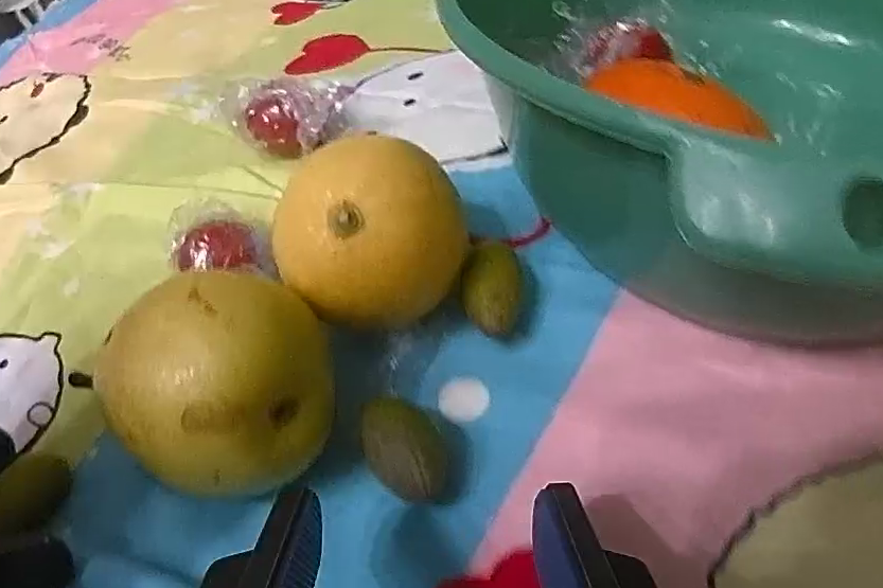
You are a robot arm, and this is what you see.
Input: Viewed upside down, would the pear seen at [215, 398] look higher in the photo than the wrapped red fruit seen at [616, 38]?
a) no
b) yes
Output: b)
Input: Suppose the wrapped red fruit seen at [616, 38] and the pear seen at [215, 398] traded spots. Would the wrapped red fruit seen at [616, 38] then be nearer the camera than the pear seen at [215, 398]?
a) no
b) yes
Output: b)
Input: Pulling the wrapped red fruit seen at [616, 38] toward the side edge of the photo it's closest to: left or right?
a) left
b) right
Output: b)
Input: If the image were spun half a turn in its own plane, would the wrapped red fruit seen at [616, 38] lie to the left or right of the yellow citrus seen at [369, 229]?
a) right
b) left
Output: b)
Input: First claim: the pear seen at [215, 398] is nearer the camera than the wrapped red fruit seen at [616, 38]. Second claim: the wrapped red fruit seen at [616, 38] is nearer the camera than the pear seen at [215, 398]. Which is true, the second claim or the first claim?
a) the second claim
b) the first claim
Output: b)
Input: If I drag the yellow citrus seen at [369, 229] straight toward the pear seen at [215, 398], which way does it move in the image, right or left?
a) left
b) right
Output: a)
